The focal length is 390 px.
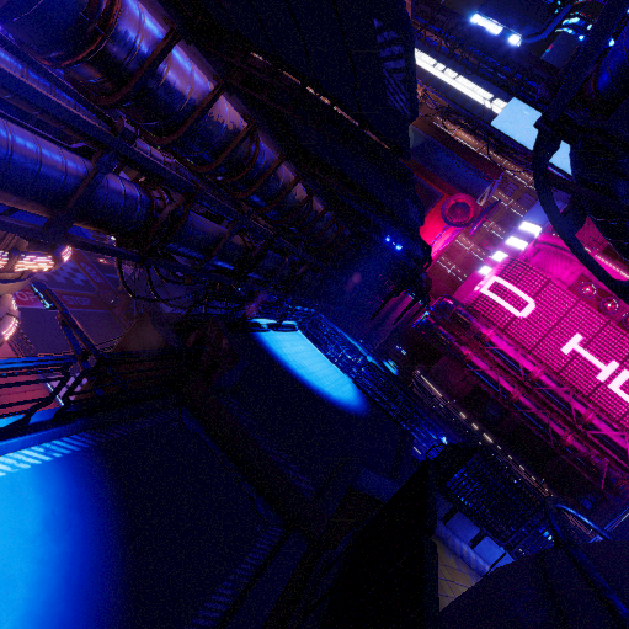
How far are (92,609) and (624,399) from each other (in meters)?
41.1

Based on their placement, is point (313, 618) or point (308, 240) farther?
point (308, 240)

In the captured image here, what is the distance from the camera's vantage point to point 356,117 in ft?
18.4

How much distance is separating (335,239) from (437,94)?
124 feet

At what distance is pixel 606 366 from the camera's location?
34.3 metres

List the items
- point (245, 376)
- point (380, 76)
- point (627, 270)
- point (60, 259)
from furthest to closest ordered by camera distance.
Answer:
point (627, 270) → point (60, 259) → point (245, 376) → point (380, 76)

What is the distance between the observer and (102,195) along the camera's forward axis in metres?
7.88

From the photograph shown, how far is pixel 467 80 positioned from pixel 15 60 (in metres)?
51.3

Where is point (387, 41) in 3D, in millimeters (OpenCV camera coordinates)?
(621, -2342, 3233)

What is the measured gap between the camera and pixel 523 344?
1421 inches

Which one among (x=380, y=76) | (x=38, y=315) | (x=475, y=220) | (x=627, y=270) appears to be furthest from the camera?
(x=475, y=220)

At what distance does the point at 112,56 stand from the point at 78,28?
64cm

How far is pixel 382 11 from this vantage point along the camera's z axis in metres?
2.93

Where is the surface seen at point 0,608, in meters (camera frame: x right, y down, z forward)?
(-2.93, 2.73, 3.82)

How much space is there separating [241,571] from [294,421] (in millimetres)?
4104

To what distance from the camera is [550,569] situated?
4.56 meters

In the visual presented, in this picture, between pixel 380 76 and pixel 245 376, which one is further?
pixel 245 376

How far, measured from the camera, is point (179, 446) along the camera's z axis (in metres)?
7.32

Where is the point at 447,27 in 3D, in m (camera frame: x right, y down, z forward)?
(16.14, -34.91, 45.89)

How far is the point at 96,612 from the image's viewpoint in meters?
4.36

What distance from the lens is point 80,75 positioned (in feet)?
20.4

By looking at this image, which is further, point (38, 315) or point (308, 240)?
point (38, 315)

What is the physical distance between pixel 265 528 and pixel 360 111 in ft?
23.1
